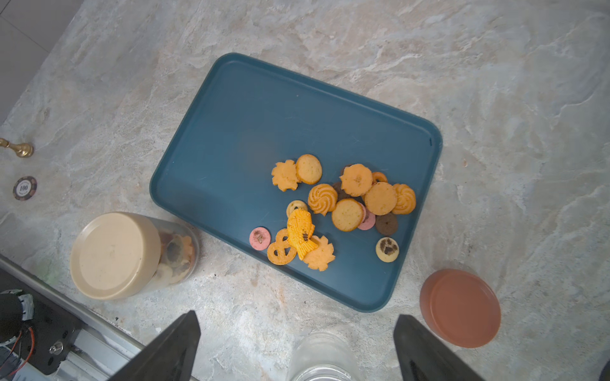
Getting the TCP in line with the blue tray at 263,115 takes 55 millimeters to the left and 50 millimeters up.
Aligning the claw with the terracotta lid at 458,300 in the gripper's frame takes 198 millimeters to the right and 129 millimeters down.
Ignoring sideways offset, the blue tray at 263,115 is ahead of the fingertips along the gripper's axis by 306 millimeters.
